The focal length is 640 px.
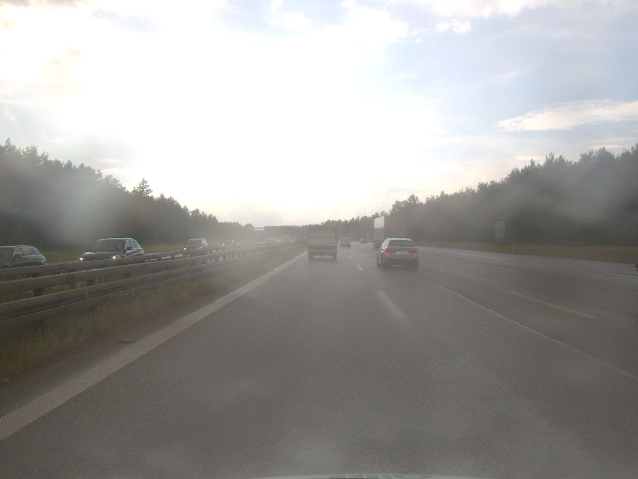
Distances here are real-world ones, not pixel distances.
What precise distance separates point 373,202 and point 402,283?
45995 millimetres

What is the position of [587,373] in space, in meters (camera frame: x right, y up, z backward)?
(3.02, -1.44, -7.12)

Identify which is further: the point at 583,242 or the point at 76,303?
the point at 583,242

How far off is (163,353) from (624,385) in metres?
5.46

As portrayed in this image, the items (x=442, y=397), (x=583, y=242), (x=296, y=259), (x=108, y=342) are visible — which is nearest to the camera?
(x=442, y=397)

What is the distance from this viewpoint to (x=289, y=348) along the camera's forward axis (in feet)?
28.8

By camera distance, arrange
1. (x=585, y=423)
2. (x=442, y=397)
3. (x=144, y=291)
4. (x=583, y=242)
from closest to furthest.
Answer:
1. (x=585, y=423)
2. (x=442, y=397)
3. (x=144, y=291)
4. (x=583, y=242)

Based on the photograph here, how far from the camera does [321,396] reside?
20.6 ft

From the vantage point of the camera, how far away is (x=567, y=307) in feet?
46.6

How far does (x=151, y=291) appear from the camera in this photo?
14.8 m

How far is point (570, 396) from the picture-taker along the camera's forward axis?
6.14m

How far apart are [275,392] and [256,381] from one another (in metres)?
0.71

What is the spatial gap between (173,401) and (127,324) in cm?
518

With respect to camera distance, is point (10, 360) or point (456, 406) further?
point (10, 360)

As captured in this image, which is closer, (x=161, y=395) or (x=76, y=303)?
(x=161, y=395)

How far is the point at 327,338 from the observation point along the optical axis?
31.5 ft

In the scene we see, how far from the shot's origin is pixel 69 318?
10.4 m

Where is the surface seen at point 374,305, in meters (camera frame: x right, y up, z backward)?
(1.23, -1.41, -14.26)

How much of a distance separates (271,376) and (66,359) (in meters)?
2.72

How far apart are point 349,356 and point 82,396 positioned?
330 centimetres

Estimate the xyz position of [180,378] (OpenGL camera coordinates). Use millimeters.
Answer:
(-1489, -1426, -7012)

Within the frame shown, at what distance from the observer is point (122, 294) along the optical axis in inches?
440

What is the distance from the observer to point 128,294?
11489mm
